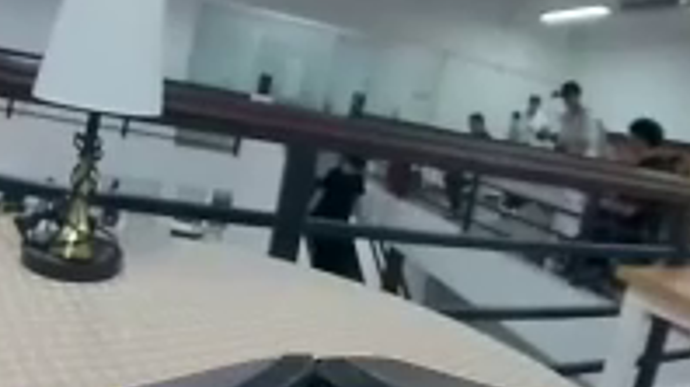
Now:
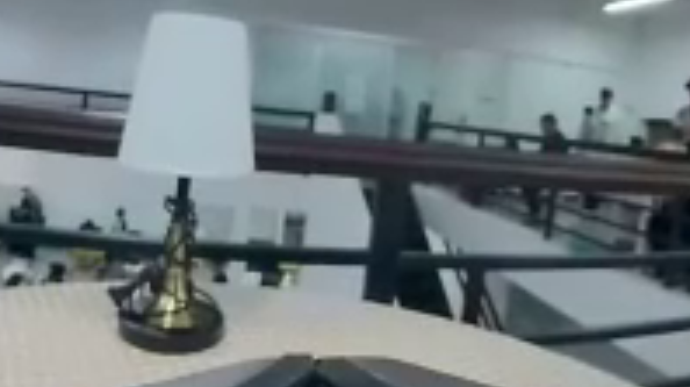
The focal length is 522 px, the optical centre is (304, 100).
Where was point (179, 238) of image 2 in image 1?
[84, 174]
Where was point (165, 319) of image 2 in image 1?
[66, 249]
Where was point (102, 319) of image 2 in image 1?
[9, 249]
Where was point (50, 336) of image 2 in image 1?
out of view
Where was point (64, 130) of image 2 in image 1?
out of view
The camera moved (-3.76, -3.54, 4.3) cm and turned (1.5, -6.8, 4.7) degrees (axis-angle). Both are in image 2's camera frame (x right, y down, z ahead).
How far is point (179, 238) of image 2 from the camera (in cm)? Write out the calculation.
In image 1: (84, 174)
Lens distortion: too large to triangulate
Depth by eye ≈ 57.9 cm
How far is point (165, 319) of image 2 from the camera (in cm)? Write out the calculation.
In image 1: (66, 249)
Lens distortion: too large to triangulate
Depth by eye ≈ 55.7 cm
